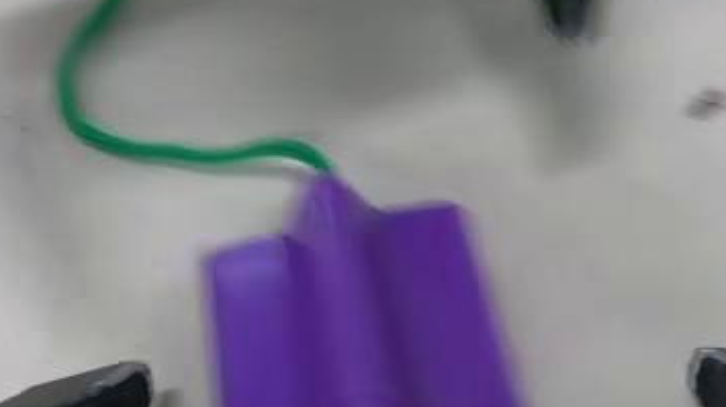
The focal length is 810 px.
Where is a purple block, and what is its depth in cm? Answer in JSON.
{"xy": [354, 330], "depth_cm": 8.8}
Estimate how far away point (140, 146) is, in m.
0.127
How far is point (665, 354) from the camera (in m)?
0.104
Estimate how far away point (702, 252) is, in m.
0.110
